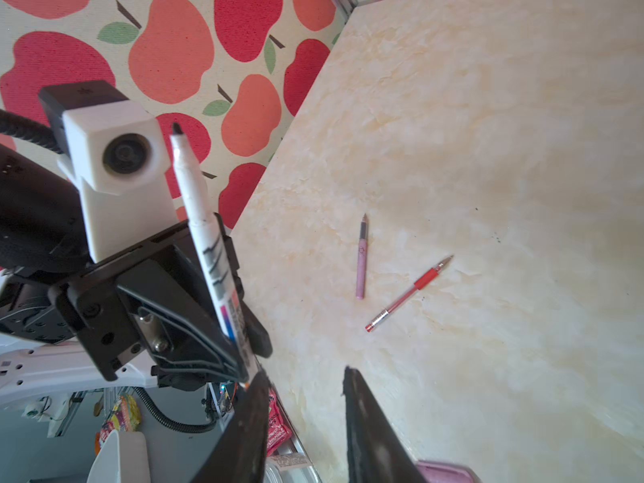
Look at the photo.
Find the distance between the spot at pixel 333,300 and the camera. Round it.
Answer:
Close to 0.42 m.
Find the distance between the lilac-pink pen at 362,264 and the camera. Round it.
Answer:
Close to 0.40 m.
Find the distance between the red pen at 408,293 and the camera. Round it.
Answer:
Close to 0.35 m.
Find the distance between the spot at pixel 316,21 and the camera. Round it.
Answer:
Close to 0.66 m.
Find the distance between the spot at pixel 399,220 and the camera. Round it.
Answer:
Close to 0.39 m.
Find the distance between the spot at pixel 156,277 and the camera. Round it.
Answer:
Close to 0.14 m.
